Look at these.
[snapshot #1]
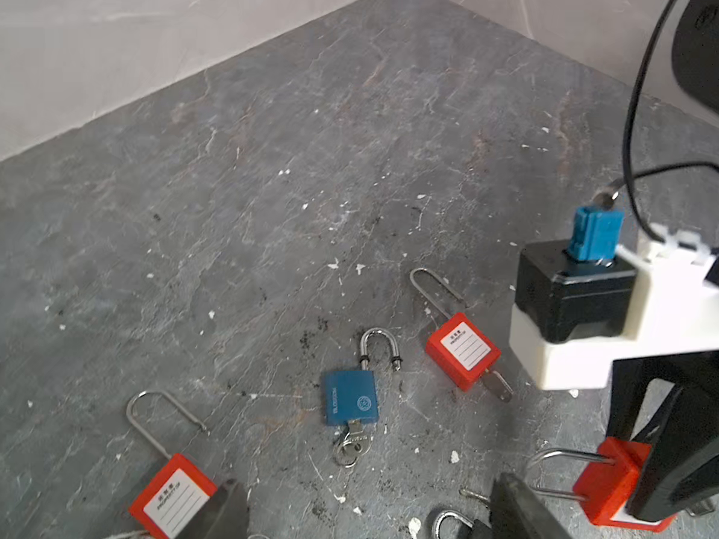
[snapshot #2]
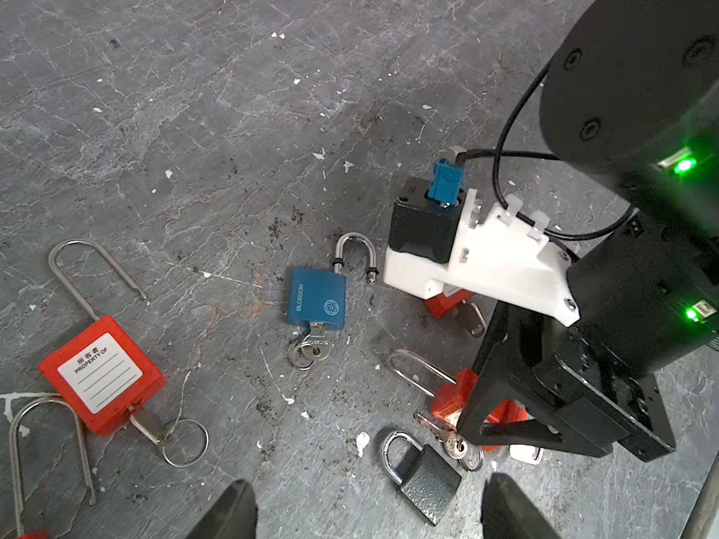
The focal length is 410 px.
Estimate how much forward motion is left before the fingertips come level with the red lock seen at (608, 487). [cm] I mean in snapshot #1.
7.1 cm
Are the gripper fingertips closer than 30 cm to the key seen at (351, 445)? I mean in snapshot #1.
yes
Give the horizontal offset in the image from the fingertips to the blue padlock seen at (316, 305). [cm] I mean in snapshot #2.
left by 3.2 cm
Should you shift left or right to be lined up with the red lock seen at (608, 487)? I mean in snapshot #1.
right
